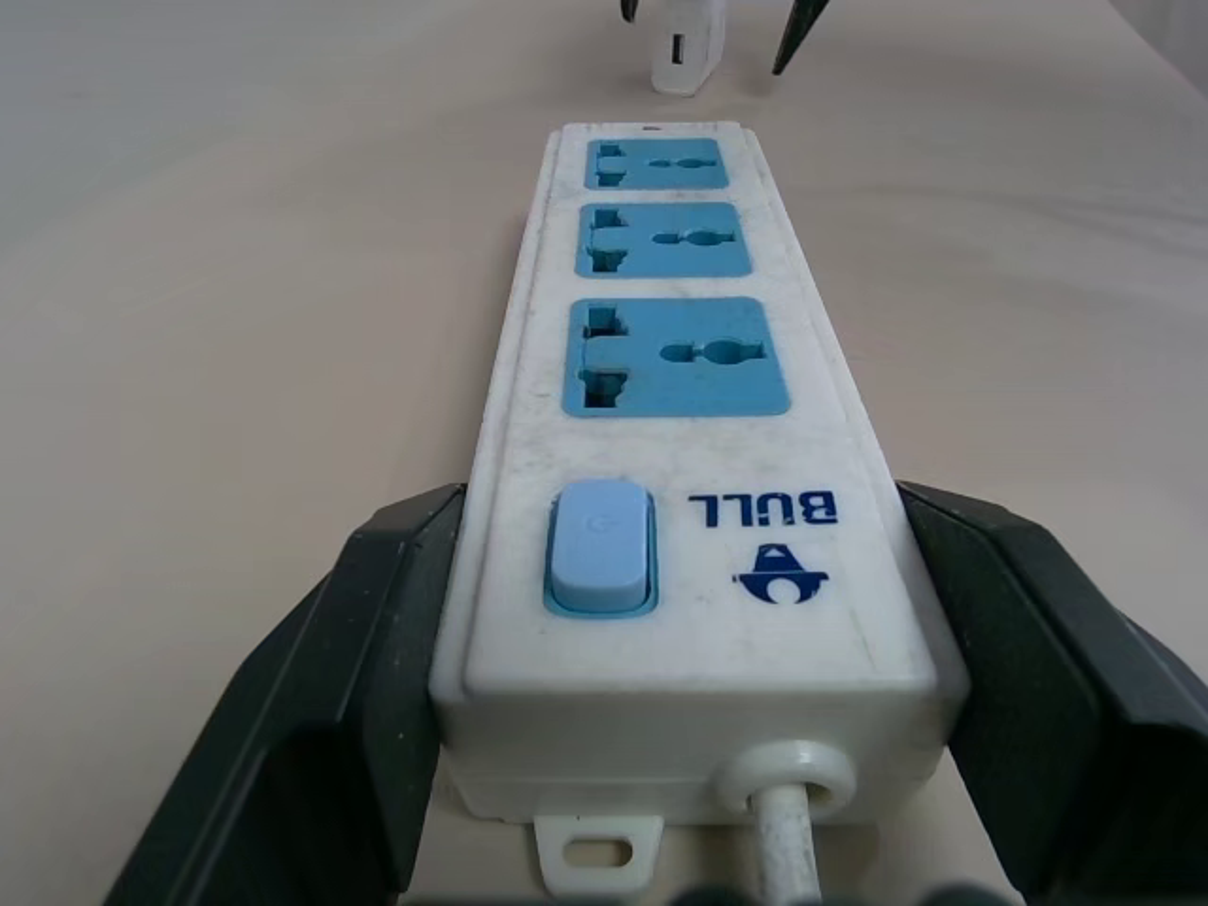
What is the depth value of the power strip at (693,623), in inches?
Maybe 3.1 in.
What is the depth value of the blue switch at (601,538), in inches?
Maybe 3.3 in.
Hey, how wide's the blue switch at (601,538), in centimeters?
Looks like 1.1 cm.
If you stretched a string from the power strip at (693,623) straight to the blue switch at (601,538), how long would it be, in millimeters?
The distance is about 14 mm.
